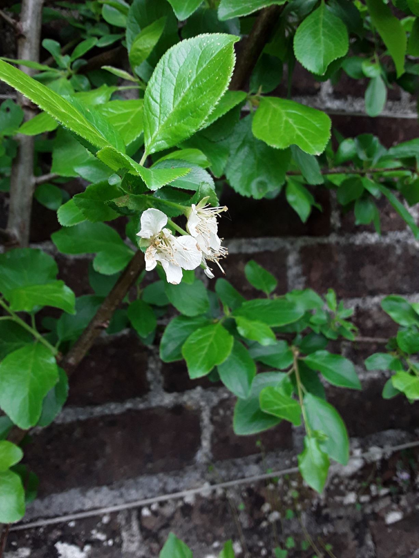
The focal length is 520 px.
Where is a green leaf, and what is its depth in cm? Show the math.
Pixel: (186, 89)
Edge pixels: (145, 150), (221, 33)
Size in pixels = sqrt((221 - 145)**2 + (150 - 33)**2) = 140 px
Actual size ~ 5.7 cm
Distance = focal length * actual size / size in pixels = 520 * 5.7 / 140 = 21.2 cm
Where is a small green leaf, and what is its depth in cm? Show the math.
Pixel: (291, 125)
Edge pixels: (254, 115), (329, 136)
Size in pixels = sqrt((329 - 254)**2 + (136 - 115)**2) = 78 px
Actual size ~ 4.2 cm
Distance = focal length * actual size / size in pixels = 520 * 4.2 / 78 = 28.0 cm
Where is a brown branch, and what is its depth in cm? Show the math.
Pixel: (254, 44)
Edge pixels: (232, 88), (275, 5)
Size in pixels = sqrt((275 - 232)**2 + (88 - 5)**2) = 93 px
Actual size ~ 5.6 cm
Distance = focal length * actual size / size in pixels = 520 * 5.6 / 93 = 31.3 cm
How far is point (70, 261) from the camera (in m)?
0.455
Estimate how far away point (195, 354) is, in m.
0.341
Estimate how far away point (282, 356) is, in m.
0.421
